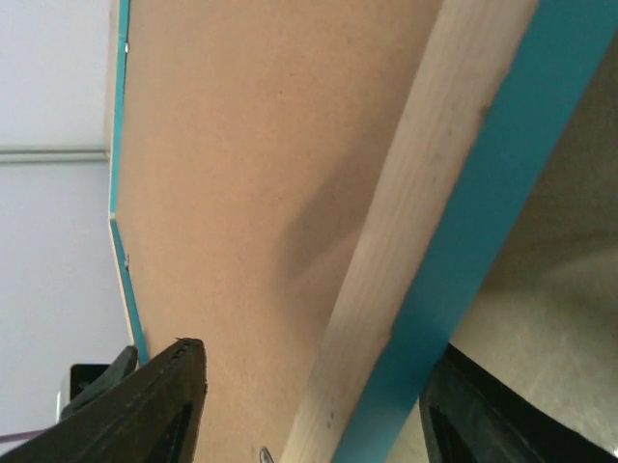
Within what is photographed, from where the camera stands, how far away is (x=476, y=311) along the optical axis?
0.115 meters

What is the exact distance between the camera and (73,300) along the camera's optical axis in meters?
0.672

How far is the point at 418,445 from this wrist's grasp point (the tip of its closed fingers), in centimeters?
7.0

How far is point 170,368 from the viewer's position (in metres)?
0.075

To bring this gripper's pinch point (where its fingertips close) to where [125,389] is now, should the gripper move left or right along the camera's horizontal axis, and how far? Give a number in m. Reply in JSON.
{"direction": "left", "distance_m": 0.033}

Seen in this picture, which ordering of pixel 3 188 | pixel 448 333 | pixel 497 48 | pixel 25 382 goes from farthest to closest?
pixel 3 188
pixel 25 382
pixel 448 333
pixel 497 48

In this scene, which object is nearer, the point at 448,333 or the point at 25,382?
the point at 448,333

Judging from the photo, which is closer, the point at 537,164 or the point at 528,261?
the point at 537,164

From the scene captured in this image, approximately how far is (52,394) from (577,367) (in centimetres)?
73.5

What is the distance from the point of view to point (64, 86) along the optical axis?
62.8 centimetres

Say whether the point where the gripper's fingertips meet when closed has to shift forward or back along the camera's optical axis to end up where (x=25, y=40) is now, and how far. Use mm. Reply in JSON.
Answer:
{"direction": "forward", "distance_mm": 441}

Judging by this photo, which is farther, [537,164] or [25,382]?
[25,382]

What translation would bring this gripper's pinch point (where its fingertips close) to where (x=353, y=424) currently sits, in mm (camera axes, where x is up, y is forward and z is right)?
(-13, -7, 10)

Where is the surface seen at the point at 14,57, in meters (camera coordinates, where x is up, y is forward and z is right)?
(0.254, 0.552, -0.434)

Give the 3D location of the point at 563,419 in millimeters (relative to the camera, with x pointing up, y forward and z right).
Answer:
(-49, 96, 66)

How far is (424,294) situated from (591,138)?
0.053 metres

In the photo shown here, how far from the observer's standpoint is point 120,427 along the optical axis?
0.188 feet

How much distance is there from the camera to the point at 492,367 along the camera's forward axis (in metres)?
0.111

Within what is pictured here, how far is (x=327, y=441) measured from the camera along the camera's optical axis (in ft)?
0.310

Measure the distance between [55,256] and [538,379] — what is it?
79.3 cm

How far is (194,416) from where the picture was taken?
89 millimetres

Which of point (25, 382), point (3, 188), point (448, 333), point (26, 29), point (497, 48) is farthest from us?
point (3, 188)

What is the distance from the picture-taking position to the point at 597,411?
9.0cm

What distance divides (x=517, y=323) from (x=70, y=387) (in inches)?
13.99

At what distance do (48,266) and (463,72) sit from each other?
2.611ft

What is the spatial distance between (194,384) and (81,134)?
2.648 ft

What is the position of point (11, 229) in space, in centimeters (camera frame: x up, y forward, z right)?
(0.1, 67.5, -53.9)
